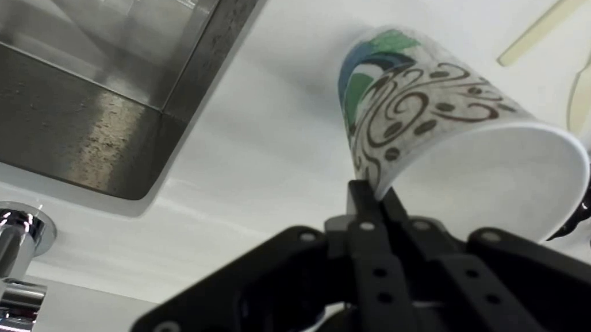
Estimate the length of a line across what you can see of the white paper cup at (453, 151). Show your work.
Physical size: about 12.6 cm
Edges: (340, 75), (561, 224)
Apparent size = sqrt((561 - 340)^2 + (224 - 75)^2) = 267 px
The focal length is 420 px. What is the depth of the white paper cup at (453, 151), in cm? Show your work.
Depth = focal length * physical size / apparent size = 420 * 12.6 / 267 = 19.8 cm
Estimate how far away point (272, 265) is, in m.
0.106
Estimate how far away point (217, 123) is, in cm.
27.8
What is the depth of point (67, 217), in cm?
31.1
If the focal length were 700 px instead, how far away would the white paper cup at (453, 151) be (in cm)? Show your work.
Depth = focal length * physical size / apparent size = 700 * 12.6 / 267 = 33.0 cm
